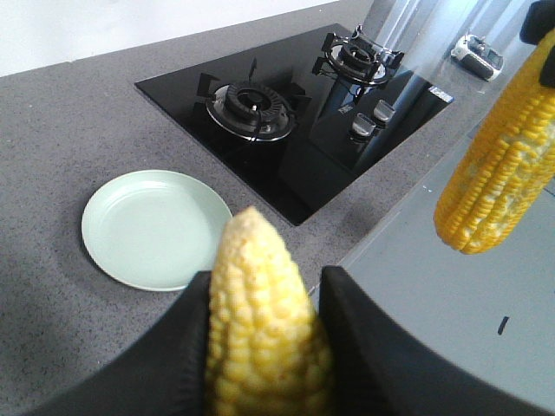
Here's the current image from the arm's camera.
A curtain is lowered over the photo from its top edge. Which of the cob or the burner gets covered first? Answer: The burner.
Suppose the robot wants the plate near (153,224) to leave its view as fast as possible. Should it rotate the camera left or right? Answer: Right.
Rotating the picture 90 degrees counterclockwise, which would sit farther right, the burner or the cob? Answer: The cob.
